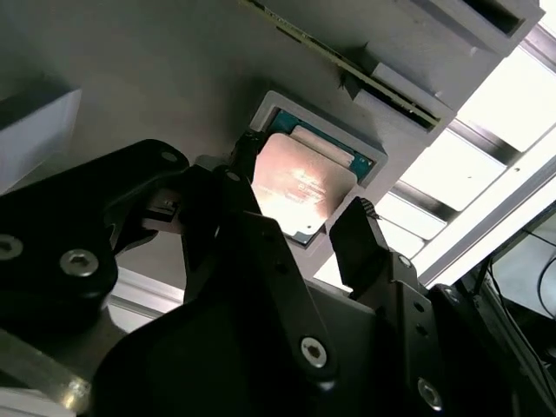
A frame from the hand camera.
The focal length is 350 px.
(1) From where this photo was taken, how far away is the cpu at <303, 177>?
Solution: ~0.145 m
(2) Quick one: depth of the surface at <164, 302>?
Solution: ~0.227 m
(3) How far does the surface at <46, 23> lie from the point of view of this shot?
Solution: ~0.128 m
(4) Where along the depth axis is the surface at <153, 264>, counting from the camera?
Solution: ~0.198 m
